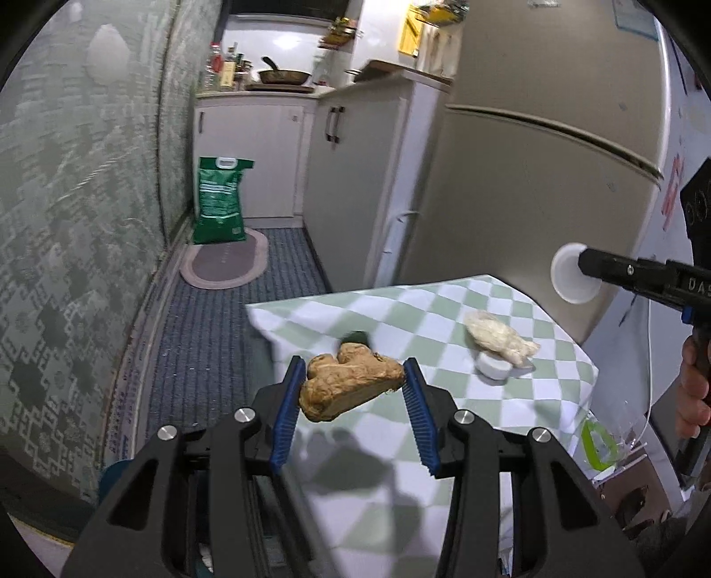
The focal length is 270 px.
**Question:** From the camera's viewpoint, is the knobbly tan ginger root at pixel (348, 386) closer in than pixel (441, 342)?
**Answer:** Yes

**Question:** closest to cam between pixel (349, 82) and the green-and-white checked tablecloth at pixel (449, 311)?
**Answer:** The green-and-white checked tablecloth at pixel (449, 311) is nearer.

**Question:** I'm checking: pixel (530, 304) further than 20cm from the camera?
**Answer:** Yes

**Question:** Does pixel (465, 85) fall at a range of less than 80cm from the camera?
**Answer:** Yes

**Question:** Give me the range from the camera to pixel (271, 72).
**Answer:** 104.9cm from the camera.

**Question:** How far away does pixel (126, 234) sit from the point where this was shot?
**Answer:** The camera is 50.2cm from pixel (126, 234).

